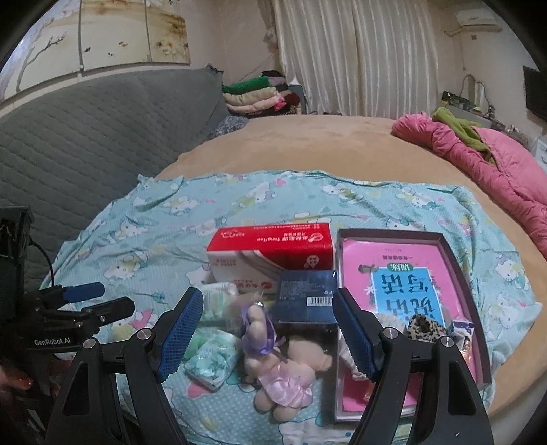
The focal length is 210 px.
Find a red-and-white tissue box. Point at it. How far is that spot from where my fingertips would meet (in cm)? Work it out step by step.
Where the fingertips would meet: at (271, 292), depth ≈ 12.9 cm
Red-and-white tissue box: at (249, 257), depth ≈ 27.8 cm
Ahead = object depth - fingertip depth = 27.8 - 12.9 = 14.9 cm
Right of the fingertips ≈ -2.8 cm
Down from the fingertips ≈ -0.6 cm
Straight-line distance = √(ahead² + right² + down²) = √(14.9² + (-2.8)² + (-0.6)²) = 15.2 cm
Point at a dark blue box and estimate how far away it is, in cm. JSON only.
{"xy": [304, 292], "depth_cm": 23.6}
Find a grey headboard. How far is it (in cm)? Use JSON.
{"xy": [126, 124], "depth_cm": 66.4}
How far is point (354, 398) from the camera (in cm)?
16.8
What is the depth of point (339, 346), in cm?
20.4
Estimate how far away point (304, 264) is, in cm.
26.9
